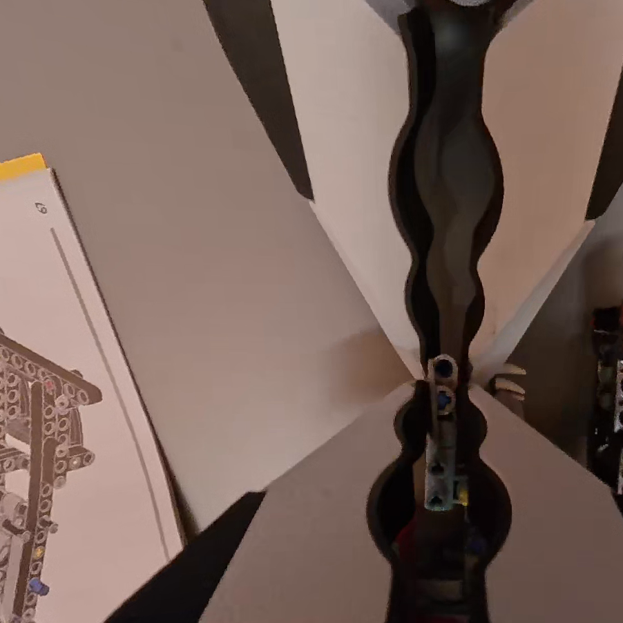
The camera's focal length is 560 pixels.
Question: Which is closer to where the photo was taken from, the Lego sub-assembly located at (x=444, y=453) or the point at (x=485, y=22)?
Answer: The Lego sub-assembly located at (x=444, y=453) is closer.

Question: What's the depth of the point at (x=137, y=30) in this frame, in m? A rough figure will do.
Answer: 0.20 metres.

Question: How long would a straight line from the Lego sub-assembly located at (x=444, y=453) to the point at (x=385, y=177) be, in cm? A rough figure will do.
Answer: Close to 6 centimetres.

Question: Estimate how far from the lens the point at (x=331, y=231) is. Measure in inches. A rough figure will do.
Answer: 6 inches, roughly.

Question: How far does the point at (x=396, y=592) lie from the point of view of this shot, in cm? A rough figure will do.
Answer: Depth: 7 centimetres.

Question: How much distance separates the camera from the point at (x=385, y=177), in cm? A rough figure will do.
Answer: That's 13 centimetres.

